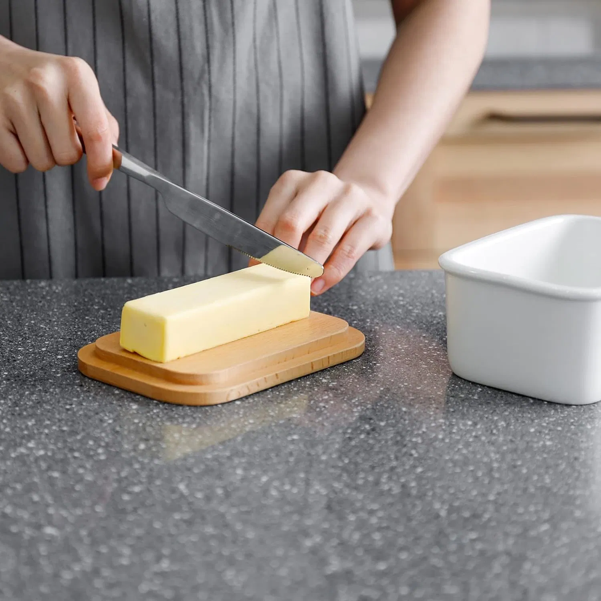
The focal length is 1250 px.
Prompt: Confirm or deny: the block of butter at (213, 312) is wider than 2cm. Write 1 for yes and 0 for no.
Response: 1

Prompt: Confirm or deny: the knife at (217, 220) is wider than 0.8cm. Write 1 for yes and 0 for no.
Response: 1

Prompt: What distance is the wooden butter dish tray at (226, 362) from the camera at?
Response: I'd estimate 69.8cm.

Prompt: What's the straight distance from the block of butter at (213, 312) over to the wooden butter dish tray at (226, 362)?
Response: Somewhere around 3.2cm.

